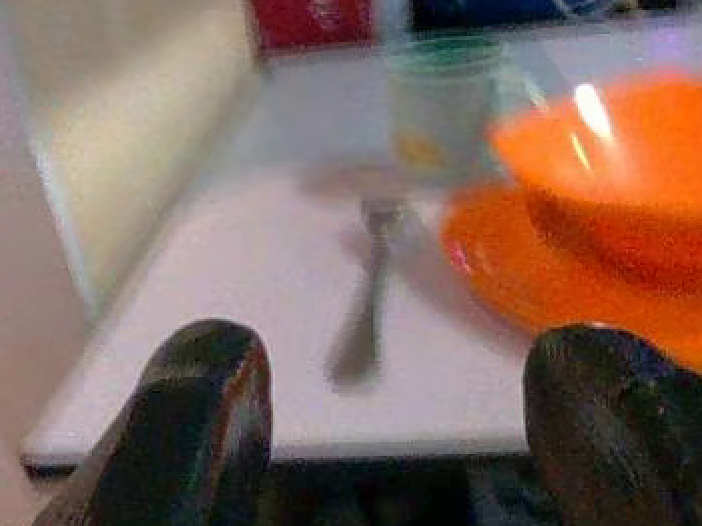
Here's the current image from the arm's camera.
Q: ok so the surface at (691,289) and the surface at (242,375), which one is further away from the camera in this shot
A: surface at (691,289)
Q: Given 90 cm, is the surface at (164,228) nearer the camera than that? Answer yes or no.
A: Yes
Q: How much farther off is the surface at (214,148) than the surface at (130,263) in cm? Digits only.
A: 10.6
